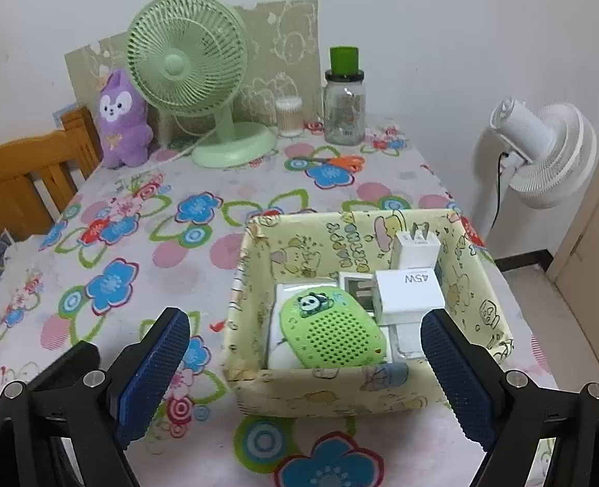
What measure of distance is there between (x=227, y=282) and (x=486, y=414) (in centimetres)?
32.5

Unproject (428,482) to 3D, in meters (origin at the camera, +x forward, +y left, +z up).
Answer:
(0.185, -0.101, -0.193)

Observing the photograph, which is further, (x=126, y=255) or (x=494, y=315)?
(x=126, y=255)

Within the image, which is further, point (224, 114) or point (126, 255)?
point (224, 114)

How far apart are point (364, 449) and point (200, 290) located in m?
0.244

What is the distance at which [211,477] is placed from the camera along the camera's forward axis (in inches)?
8.03

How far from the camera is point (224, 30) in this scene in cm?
36.4

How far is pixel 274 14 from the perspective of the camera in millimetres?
520

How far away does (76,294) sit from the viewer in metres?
0.355

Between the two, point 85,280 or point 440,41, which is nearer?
point 85,280

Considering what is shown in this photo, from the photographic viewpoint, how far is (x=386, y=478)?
195 mm

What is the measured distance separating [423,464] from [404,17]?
0.752m

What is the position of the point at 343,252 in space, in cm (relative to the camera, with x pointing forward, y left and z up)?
(30.1, -4.2, -0.9)

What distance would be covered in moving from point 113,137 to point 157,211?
0.805 ft

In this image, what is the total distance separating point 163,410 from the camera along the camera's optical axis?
0.248 meters

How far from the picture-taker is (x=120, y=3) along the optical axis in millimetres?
446

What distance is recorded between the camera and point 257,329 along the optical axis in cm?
25.0

